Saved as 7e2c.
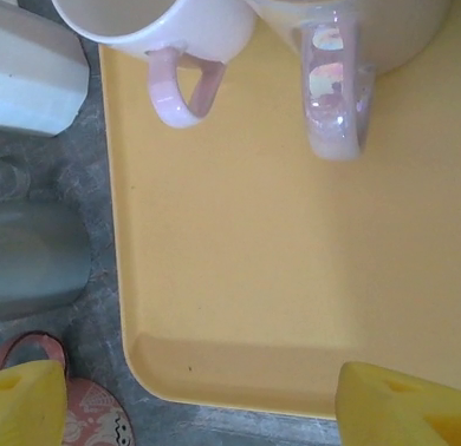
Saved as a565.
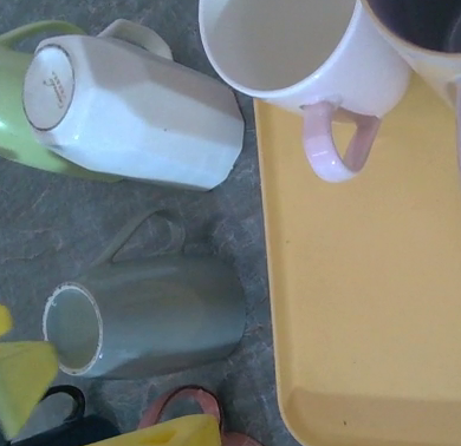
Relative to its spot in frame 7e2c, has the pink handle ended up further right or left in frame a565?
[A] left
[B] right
[B]
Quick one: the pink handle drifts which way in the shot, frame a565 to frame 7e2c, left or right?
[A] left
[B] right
[A]
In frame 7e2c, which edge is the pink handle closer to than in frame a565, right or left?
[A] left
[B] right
[A]
